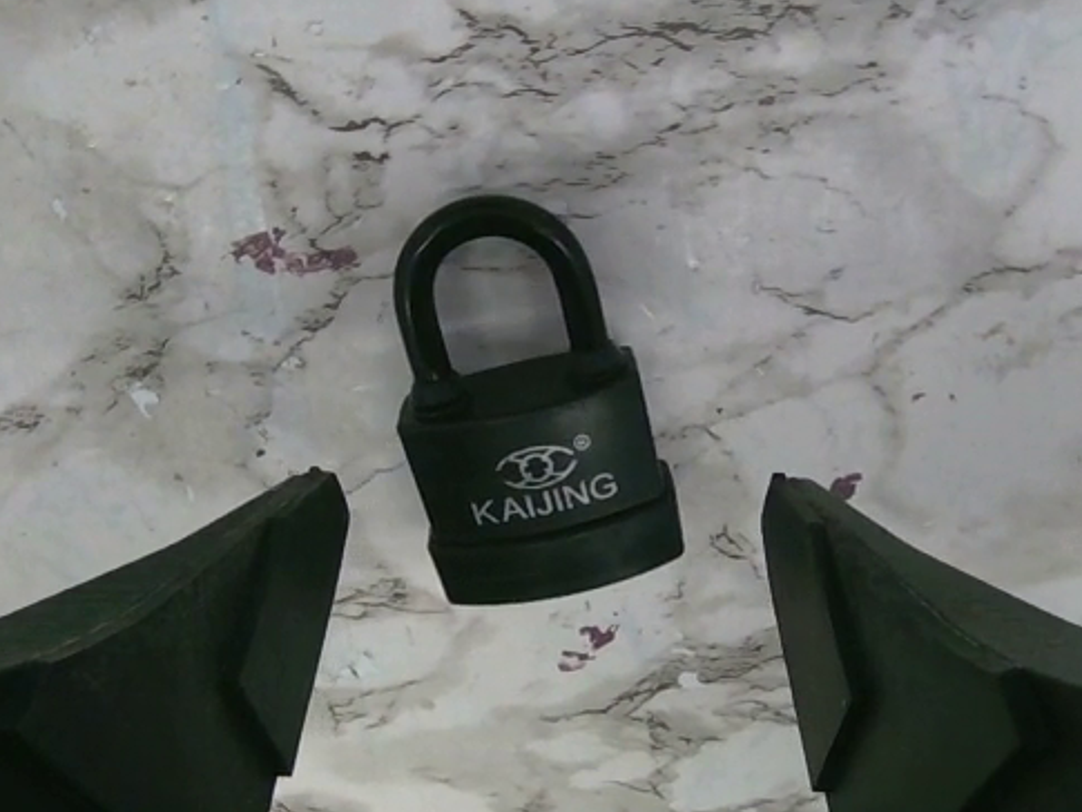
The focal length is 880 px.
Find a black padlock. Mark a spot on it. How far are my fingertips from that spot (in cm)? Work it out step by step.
Where the fingertips would meet: pixel (552, 496), depth ≈ 14.9 cm
Black padlock: pixel (543, 480), depth ≈ 18.5 cm
Forward = object depth − fingertip depth = 18.5 − 14.9 = 3.6 cm
Right of the fingertips ≈ -0.4 cm
Down from the fingertips ≈ 0.1 cm
Straight-line distance = √(forward² + right² + down²) = √(3.6² + (-0.4)² + 0.1²) = 3.6 cm
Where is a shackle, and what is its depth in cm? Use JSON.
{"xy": [478, 217], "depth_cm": 17.1}
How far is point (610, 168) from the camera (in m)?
0.18
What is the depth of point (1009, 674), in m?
0.07
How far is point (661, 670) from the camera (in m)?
0.25
